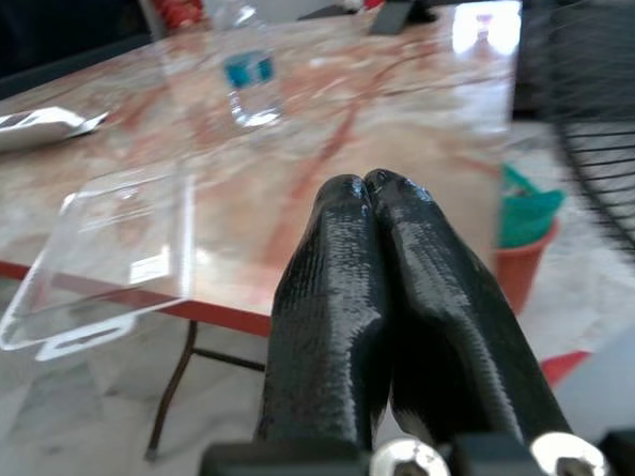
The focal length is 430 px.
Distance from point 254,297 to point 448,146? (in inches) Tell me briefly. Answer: Roughly 8.1 in in a straight line.
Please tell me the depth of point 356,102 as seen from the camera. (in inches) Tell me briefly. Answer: Approximately 18.2 in.
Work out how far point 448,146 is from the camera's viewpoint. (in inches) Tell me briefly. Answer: Roughly 13.7 in from the viewpoint.
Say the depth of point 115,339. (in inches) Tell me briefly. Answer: I'd estimate 9.1 in.
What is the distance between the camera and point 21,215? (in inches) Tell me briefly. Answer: It's 14.7 in away.
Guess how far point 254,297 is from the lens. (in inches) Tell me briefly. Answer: Roughly 9.4 in.
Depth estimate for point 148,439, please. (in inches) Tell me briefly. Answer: 39.0 in or so.
